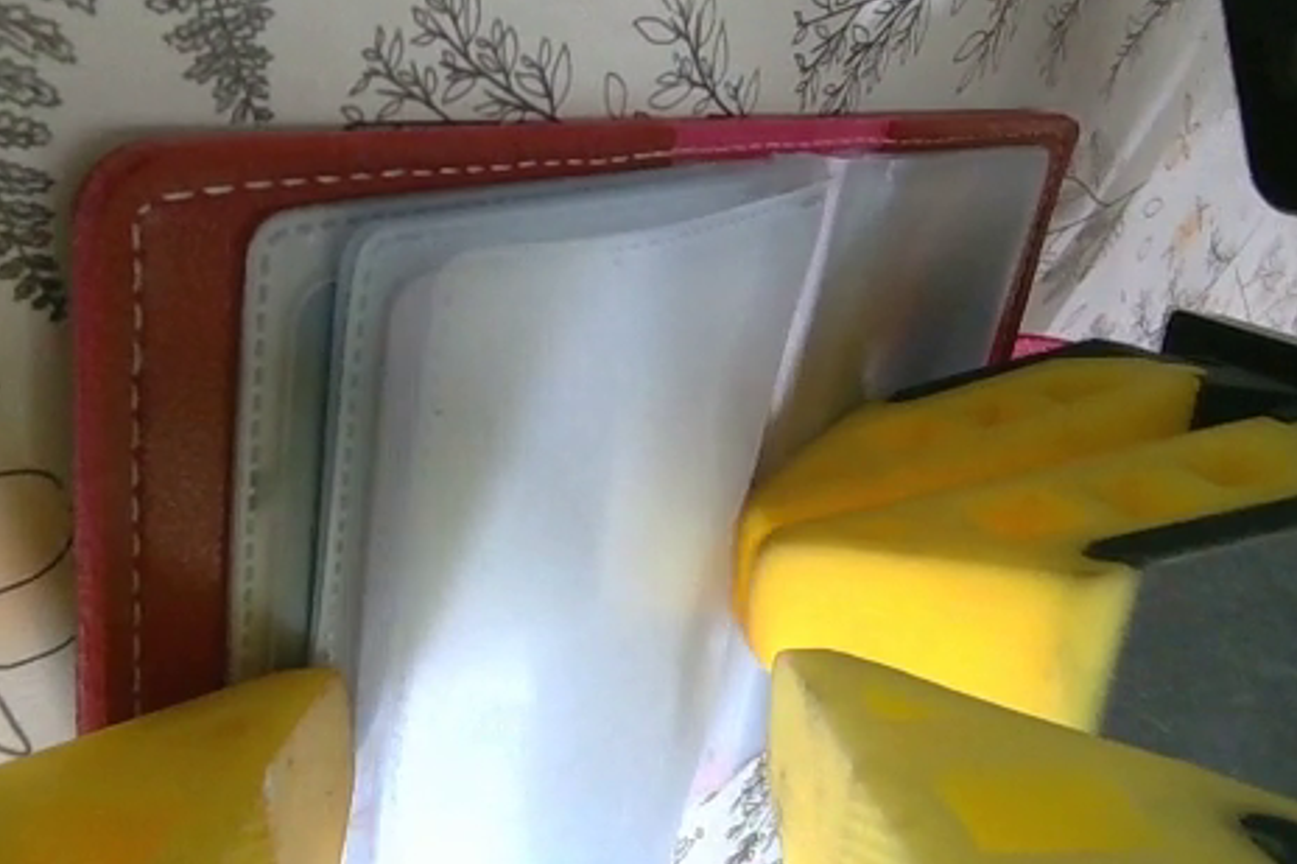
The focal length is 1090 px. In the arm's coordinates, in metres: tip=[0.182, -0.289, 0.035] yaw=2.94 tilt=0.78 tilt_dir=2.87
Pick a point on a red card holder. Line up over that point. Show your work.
Red card holder: at (163, 423)
Where the gripper would land: (452, 629)
Gap right in the picture ≈ -0.021 m
Gap up in the picture ≈ 0.032 m
Picture right, in the arm's axes = (cos(yaw), sin(yaw)) = (cos(2.94), sin(2.94)) = (-0.980, 0.200)
Picture up, in the arm's axes = (-sin(yaw), cos(yaw)) = (-0.200, -0.980)
Move = gap right × picture right + gap up × picture up = -0.021 × (-0.980, 0.200) + 0.032 × (-0.200, -0.980) = (0.014, -0.036) m
Target = tip + move = (0.182, -0.289) + (0.014, -0.036) = (0.196, -0.325) m
Distance to move = √(0.014² + (-0.036)²) = 0.039 m
Lined up to begin with (within 0.02 m)? 0.039 ≥ 0.02, so no
